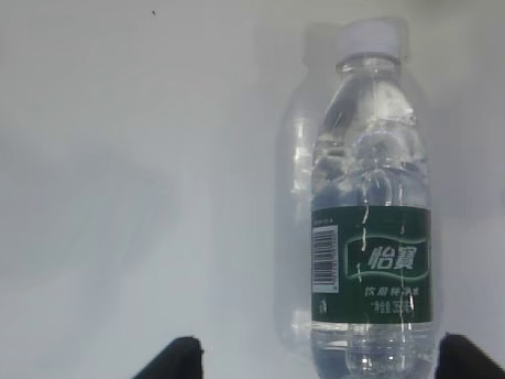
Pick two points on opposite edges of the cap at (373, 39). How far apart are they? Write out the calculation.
Actual size ≈ 3.0 cm
Edge pixels: (338, 40), (398, 39)
Size in the image = √((398 − 338)² + (40 − 39)²) = 60 px
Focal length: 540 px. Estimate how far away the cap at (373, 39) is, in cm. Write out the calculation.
Depth = focal length × actual size / size in the image = 540 × 3.0 / 60 = 27.0 cm
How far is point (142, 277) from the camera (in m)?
0.295
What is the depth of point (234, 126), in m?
0.304
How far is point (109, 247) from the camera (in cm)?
29.5
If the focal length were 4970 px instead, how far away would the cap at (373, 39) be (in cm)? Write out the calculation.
Depth = focal length × actual size / size in the image = 4970 × 3.0 / 60 = 248.5 cm
